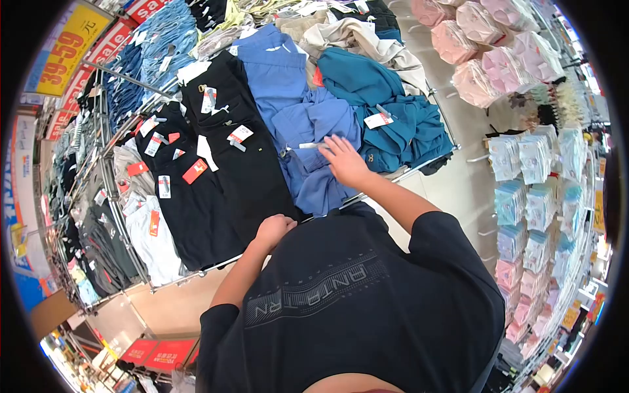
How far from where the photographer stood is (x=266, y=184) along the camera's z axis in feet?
2.11

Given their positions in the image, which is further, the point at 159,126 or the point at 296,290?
the point at 159,126

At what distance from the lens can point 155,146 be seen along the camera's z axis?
0.56 meters

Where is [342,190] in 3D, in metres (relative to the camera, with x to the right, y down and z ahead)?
(0.093, -0.026, 0.658)

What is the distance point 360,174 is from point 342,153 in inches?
3.38

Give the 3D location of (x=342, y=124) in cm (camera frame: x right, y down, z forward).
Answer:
(8.6, -22.4, 58.2)

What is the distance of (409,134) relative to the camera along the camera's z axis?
1.864ft

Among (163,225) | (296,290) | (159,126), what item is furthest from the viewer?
(163,225)

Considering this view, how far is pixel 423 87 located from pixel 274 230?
27.73 inches

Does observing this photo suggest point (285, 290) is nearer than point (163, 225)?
Yes

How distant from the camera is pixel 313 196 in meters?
0.66

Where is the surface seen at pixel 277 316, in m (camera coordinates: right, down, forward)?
(-0.046, 0.151, 0.222)

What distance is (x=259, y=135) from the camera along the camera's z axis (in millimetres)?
616

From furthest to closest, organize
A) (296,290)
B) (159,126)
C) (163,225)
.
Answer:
(163,225) > (159,126) > (296,290)

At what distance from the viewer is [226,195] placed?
2.153 feet

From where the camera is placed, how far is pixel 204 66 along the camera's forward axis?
519mm

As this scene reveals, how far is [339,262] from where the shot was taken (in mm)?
282

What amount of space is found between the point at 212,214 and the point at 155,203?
0.29 m

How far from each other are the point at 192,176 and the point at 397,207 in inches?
27.00

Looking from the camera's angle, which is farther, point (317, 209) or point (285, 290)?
point (317, 209)

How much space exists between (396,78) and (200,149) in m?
0.70

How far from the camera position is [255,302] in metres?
0.26

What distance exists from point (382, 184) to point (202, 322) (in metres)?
0.53
